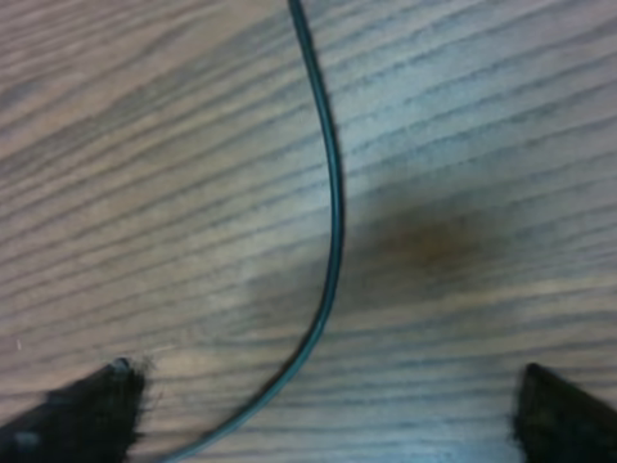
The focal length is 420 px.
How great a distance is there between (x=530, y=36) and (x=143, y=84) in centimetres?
14.3

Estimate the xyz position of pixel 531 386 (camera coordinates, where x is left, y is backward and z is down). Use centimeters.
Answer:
(-4.7, -8.5, 3.3)

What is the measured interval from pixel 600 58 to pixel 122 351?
0.680ft

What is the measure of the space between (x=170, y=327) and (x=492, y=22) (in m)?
0.16

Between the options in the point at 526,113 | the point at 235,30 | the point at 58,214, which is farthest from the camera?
the point at 58,214

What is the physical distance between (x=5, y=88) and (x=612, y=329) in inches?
9.92

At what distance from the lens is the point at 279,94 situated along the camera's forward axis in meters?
0.15

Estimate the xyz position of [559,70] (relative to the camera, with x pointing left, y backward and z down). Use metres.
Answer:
(-0.083, -0.131, -0.053)

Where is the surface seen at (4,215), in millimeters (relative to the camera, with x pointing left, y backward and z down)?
(130, -186, -7)

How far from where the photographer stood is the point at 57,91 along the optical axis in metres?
0.18

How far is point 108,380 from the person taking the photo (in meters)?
0.08

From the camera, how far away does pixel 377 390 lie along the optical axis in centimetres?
15.3

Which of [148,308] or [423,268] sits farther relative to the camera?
[148,308]

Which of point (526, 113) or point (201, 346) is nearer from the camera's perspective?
point (526, 113)

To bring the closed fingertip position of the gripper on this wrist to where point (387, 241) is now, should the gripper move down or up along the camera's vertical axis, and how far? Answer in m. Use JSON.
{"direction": "up", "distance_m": 0.031}

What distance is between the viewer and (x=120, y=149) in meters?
0.17

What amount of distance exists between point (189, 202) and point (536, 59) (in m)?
0.13

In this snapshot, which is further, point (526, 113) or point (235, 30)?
point (235, 30)

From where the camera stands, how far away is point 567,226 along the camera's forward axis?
0.438ft

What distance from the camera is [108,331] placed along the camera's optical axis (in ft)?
0.58

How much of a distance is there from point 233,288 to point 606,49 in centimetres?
15.3

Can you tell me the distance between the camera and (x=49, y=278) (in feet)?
0.60

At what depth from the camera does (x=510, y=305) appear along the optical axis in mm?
140

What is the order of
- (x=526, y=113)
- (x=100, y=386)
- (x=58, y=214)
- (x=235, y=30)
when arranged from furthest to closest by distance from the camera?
(x=58, y=214) > (x=235, y=30) > (x=526, y=113) > (x=100, y=386)

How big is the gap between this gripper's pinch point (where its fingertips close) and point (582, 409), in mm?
49

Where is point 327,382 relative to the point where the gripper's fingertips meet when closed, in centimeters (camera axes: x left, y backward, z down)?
(-0.1, -6.2, 2.3)

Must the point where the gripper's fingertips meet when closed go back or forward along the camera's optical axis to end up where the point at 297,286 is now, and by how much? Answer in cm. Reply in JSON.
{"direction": "forward", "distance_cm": 6.3}
